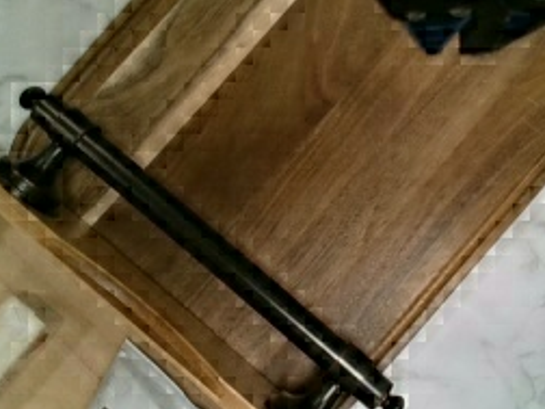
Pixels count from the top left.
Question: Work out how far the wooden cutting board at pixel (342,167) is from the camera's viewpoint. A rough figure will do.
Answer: 47 centimetres

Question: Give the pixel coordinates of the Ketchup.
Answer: No Ketchup in view, so I can't say.

